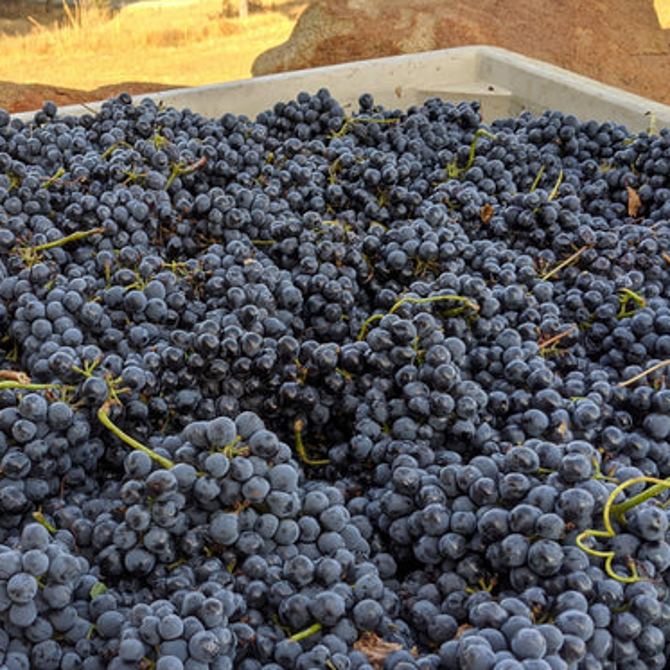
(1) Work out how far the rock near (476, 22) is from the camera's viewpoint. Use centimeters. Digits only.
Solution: 421.3
